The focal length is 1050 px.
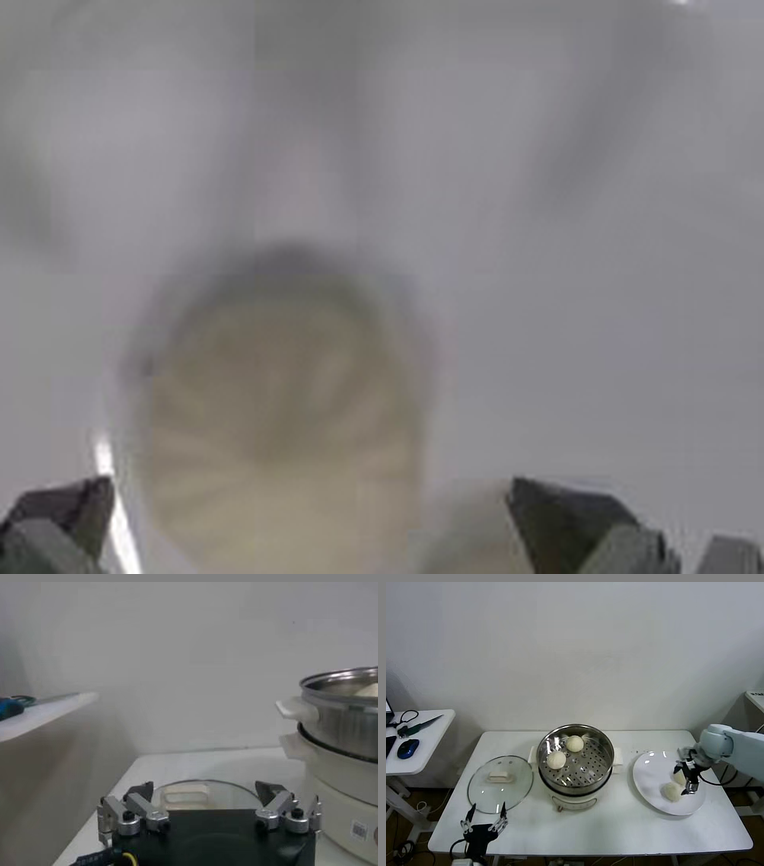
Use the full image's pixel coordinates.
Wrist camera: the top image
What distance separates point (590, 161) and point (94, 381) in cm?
15.9

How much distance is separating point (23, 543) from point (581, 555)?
3.77 inches

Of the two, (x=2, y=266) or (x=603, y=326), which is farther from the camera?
(x=603, y=326)

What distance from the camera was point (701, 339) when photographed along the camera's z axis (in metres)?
0.330

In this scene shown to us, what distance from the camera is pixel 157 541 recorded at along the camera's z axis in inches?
11.70

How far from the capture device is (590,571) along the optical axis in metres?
0.175

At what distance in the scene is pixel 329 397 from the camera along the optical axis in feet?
1.003

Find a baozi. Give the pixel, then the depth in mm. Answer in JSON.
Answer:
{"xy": [278, 423], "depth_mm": 303}

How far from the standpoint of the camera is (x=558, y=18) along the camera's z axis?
1.012ft

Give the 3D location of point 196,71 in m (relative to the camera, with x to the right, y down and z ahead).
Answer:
(-0.053, -0.061, 0.290)

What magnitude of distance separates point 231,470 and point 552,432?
0.097 m

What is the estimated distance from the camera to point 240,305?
11.75 inches

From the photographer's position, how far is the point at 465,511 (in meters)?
0.318

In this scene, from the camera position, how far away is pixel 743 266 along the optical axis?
1.079 ft

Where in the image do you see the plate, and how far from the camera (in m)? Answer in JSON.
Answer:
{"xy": [669, 238], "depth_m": 0.325}

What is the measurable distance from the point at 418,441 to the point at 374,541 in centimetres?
3.2

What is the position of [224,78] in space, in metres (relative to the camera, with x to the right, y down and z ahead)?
(-0.045, -0.059, 0.292)

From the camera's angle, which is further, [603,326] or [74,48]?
[603,326]
